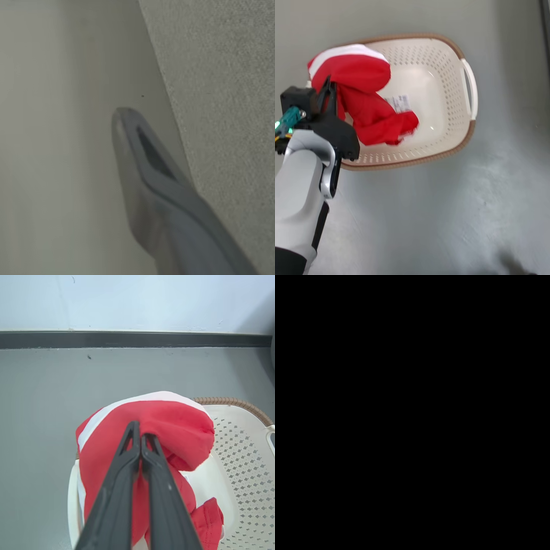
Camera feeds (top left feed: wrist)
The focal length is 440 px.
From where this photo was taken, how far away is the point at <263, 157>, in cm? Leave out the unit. 23
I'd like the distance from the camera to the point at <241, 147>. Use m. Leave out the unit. 0.25
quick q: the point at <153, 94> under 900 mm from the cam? yes
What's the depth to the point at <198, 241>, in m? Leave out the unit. 0.08
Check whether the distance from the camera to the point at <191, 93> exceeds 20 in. no
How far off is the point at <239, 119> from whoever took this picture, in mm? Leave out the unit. 247
